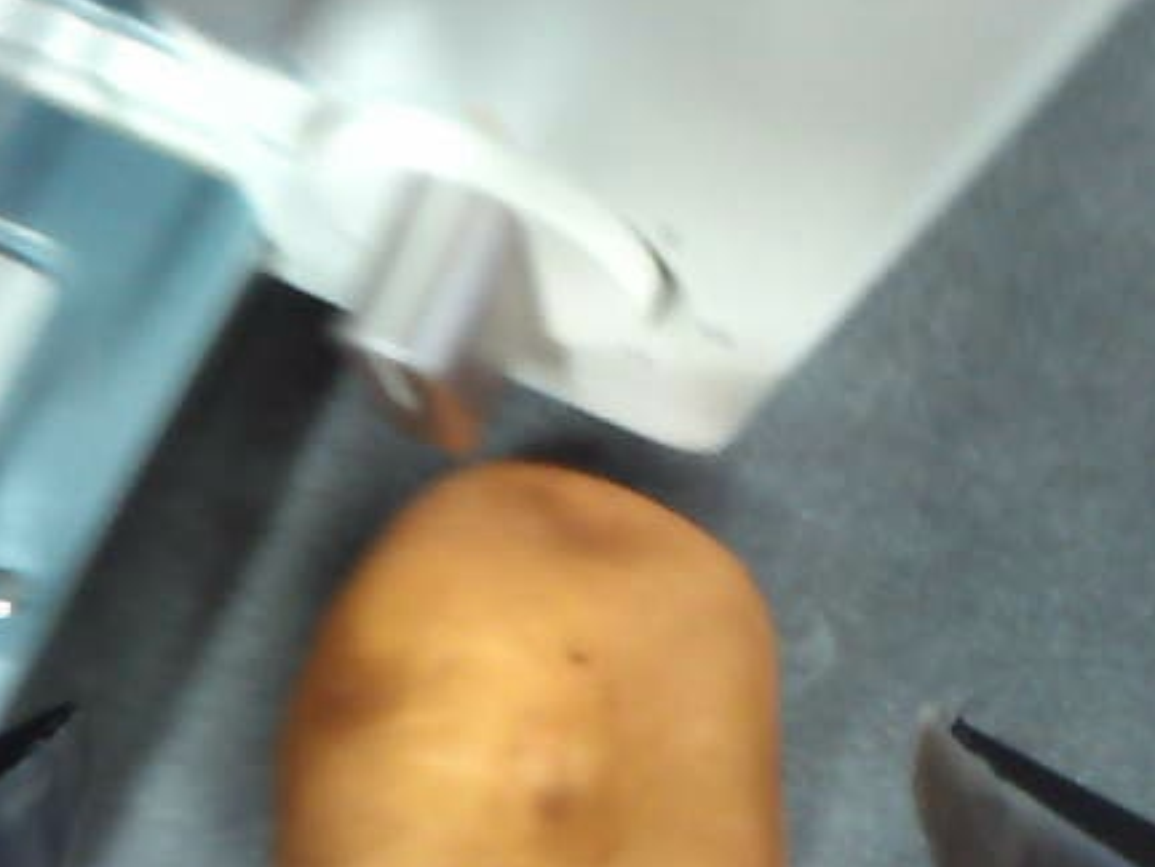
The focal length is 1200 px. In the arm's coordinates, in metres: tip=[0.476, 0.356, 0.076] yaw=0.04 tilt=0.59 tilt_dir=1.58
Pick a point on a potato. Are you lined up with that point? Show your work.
Potato: pixel (530, 804)
Where the gripper would land: (523, 736)
Error right in the picture ≈ 0.001 m
Error up in the picture ≈ -0.008 m
Picture right, in the arm's axes = (cos(yaw), sin(yaw)) = (cos(0.04), sin(0.04)) = (0.999, 0.040)
Picture up, in the arm's axes = (-sin(yaw), cos(yaw)) = (-0.040, 0.999)
Move = error right × picture right + error up × picture up = 0.001 × (0.999, 0.040) + (-0.008) × (-0.040, 0.999) = (0.001, -0.008) m
Target = tip + move = (0.476, 0.356) + (0.001, -0.008) = (0.477, 0.348) m
Length of the move = √(0.001² + (-0.008)²) = 0.008 m
Lined up (within 0.02 m)? 0.008 < 0.02, so yes
